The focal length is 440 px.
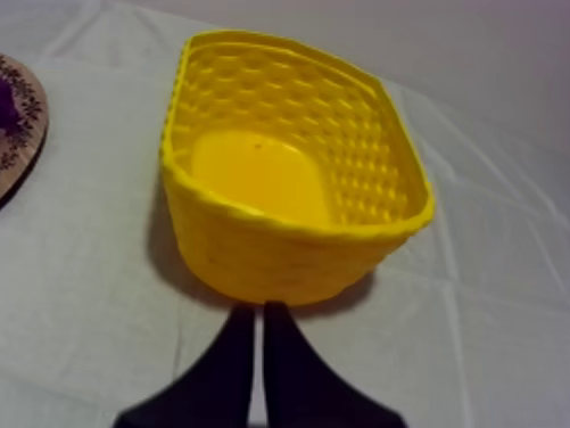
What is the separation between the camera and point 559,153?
692 millimetres

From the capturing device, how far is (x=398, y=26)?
0.57 metres

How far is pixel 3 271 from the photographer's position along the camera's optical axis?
0.830 feet

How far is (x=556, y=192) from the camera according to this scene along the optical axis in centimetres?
59.6

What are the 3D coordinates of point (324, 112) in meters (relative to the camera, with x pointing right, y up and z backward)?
(0.037, 0.095, -0.405)

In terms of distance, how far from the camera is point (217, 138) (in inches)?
15.96

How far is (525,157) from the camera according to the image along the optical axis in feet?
2.07

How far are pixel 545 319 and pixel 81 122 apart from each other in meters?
0.50

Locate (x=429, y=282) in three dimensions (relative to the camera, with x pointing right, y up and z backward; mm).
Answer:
(129, -61, -377)

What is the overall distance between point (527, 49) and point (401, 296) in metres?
0.48

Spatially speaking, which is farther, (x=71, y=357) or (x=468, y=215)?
(x=468, y=215)

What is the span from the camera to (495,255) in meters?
0.44

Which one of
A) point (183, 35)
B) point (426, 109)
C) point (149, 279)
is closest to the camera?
point (149, 279)

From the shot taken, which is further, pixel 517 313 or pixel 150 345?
pixel 517 313

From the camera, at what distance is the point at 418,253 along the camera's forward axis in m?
0.40

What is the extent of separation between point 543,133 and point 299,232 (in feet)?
2.13

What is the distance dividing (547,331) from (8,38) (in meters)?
0.69

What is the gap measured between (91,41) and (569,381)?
2.117ft

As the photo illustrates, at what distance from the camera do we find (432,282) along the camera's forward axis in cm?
37.8

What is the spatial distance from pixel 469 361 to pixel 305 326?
148 mm

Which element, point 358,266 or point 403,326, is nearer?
point 358,266

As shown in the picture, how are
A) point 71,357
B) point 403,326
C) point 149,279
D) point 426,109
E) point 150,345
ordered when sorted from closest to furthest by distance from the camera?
point 71,357, point 150,345, point 149,279, point 403,326, point 426,109

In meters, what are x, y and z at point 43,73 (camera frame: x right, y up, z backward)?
(-0.255, 0.150, -0.402)
